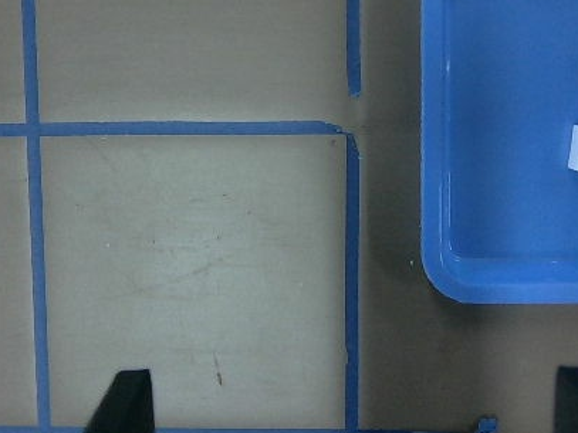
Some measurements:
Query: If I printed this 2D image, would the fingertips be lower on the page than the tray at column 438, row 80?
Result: Yes.
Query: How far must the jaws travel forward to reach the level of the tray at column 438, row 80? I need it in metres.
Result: To be level with the tray at column 438, row 80, the gripper must still advance 0.305 metres.
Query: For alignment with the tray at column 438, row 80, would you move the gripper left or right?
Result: With respect to the fingers, the tray at column 438, row 80 is located on the right.
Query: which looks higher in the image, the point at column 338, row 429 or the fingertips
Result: In the image, the fingertips appear higher than the point at column 338, row 429.
